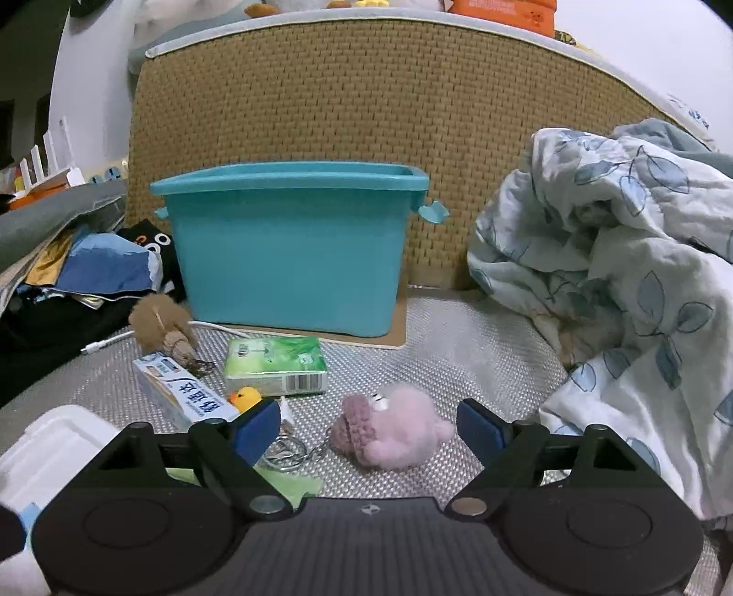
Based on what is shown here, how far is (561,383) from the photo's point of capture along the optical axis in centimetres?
24.8

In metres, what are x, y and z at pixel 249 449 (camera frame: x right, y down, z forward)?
(-0.036, 0.039, 0.097)

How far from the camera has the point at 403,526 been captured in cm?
5.0

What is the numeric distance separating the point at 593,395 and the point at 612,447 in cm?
17.0

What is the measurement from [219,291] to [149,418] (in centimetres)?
14.8

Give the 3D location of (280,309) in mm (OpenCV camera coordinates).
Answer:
(-83, -15, 322)

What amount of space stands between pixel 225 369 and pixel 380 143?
0.38 metres

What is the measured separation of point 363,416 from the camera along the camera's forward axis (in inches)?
7.31

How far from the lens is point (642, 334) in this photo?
0.659 ft

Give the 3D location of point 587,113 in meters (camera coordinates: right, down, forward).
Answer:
(0.354, -0.338, 0.382)

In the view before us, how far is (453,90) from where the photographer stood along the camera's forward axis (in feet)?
1.30

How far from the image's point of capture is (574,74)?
1.165 ft

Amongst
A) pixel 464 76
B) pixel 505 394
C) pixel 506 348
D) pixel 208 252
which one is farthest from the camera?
pixel 464 76

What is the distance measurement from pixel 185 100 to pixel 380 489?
0.61 metres

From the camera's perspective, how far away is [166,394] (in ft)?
0.65

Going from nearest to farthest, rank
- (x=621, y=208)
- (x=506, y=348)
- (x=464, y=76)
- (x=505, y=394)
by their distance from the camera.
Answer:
1. (x=621, y=208)
2. (x=505, y=394)
3. (x=506, y=348)
4. (x=464, y=76)

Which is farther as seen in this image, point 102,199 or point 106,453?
point 102,199

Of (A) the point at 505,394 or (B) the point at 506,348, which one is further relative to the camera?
(B) the point at 506,348

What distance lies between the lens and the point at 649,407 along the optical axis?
0.16m

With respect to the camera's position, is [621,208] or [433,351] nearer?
[621,208]

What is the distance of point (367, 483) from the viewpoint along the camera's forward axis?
18.3 cm

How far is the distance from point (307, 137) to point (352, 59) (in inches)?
5.62

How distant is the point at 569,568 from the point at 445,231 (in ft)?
1.50
